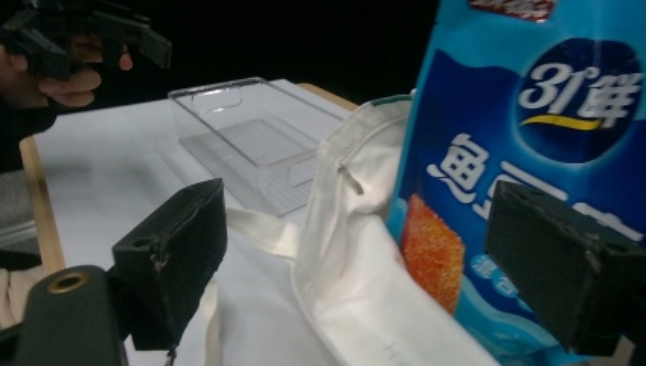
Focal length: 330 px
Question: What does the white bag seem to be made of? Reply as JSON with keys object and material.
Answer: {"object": "white bag", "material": "fabric"}

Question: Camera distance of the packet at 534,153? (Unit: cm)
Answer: Approx. 17.8 cm.

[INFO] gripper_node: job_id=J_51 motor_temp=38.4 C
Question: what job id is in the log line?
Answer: J_51

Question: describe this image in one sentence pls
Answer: A wrist-camera view of black gripper jaws in front of a white cloth bag and a blue snack packet with Chinese text, with a clear plastic tray on a white-covered table and another gripper at the upper left.

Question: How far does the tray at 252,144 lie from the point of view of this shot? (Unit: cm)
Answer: Approx. 52.9 cm.

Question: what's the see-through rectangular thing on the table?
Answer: It's a clear tray with cut-out handles.

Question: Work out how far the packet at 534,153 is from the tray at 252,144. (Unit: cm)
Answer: Approx. 42.0 cm.

